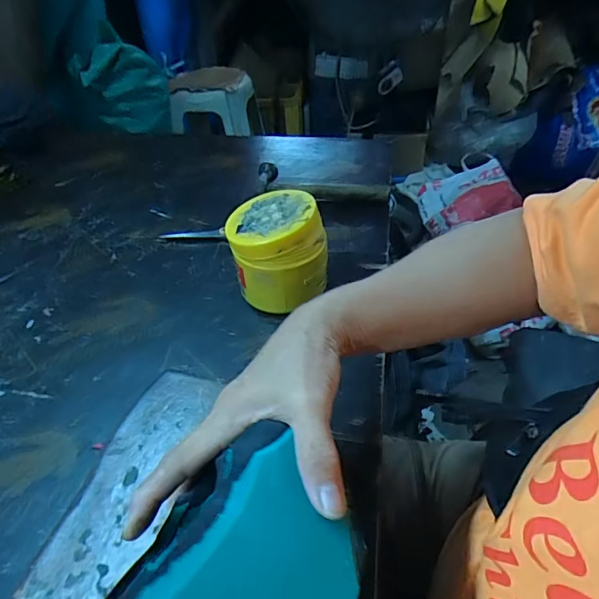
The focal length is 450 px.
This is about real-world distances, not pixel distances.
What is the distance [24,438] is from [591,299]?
0.45m

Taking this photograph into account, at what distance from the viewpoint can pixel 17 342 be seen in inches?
18.45

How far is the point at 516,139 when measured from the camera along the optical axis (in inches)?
69.21

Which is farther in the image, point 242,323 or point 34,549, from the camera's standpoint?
point 242,323

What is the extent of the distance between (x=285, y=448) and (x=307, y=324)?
0.245 feet

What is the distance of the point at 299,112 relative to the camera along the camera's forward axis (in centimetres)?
209.5

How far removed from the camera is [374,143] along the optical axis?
0.76 meters

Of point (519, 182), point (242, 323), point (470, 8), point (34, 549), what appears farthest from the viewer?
point (519, 182)

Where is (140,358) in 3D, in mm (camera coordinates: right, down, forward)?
(-156, 58, 444)

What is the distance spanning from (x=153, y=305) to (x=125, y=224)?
0.17 meters

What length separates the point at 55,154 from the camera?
0.78 meters

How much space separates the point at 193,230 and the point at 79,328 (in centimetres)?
19.0

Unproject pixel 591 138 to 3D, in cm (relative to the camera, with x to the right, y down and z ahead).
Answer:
(102.8, -56.6, 159.0)

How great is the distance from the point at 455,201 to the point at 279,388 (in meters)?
1.46

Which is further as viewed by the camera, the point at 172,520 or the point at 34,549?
the point at 34,549

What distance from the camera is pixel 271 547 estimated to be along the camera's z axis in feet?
0.67

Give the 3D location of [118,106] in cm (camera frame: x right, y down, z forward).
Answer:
(-69.9, -74.9, 175.0)

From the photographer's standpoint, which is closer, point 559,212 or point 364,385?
point 559,212

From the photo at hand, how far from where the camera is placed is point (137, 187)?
0.68 m

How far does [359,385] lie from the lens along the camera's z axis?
0.40m

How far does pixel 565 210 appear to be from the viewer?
287mm

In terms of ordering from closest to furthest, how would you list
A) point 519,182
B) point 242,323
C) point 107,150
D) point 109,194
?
point 242,323 → point 109,194 → point 107,150 → point 519,182

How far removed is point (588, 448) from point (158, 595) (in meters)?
0.20
